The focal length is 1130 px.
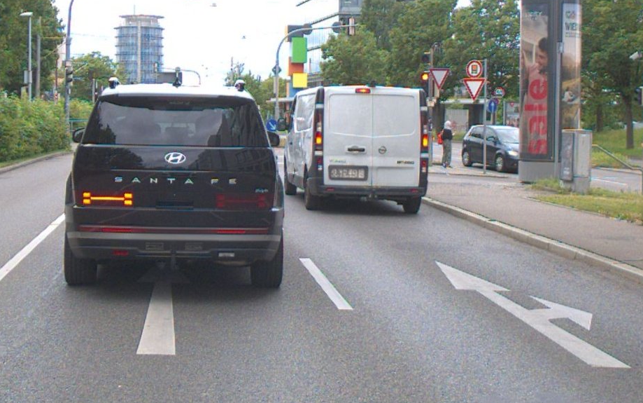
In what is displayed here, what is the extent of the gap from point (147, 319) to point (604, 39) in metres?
54.2

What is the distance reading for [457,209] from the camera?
59.2 ft

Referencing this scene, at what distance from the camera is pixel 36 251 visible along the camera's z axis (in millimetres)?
11996

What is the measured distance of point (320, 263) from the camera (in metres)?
11.5

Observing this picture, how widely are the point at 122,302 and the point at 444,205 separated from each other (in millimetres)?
10912

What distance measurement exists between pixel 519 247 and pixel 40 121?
23870mm

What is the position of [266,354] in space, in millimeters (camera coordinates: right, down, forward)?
(-350, 922, 7230)

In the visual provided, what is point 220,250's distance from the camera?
8.75 metres

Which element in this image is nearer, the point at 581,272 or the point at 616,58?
the point at 581,272

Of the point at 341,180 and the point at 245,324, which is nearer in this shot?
the point at 245,324

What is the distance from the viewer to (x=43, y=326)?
26.3ft

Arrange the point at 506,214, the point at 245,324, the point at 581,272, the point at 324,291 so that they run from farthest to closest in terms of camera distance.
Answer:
the point at 506,214 → the point at 581,272 → the point at 324,291 → the point at 245,324

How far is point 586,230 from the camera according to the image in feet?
47.9

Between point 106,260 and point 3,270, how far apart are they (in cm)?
235

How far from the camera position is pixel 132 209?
862 cm

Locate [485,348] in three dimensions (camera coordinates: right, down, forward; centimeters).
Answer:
(108, 92, 771)

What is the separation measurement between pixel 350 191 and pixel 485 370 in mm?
10417

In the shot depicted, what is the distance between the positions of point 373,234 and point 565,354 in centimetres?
705

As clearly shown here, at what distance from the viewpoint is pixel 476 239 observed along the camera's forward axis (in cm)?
1448

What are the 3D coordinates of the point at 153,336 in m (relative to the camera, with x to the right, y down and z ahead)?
(-1.14, 0.87, 7.67)

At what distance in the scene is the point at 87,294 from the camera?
30.5 feet

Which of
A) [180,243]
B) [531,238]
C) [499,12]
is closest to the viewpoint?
[180,243]

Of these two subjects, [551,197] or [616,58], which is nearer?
[551,197]
